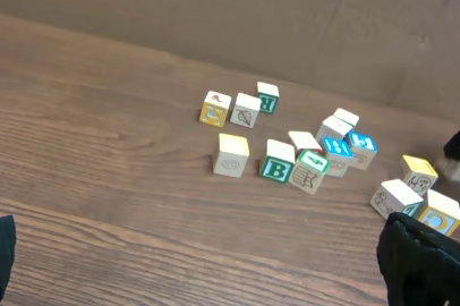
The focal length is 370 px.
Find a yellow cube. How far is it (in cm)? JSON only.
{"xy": [439, 211], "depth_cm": 35.5}
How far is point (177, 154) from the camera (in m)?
0.396
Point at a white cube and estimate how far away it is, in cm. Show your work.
Position in the image: (397, 198)
Opposite edges: (383, 216), (407, 187)
Span in the image = √((407 − 383)² + (216 − 187)²) = 38 px
Physical span ≈ 3.9 cm
Depth = focal length × physical span / span in the image = 370 × 3.9 / 38 = 38.0 cm
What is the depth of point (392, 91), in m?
0.617
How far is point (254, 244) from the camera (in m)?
0.313
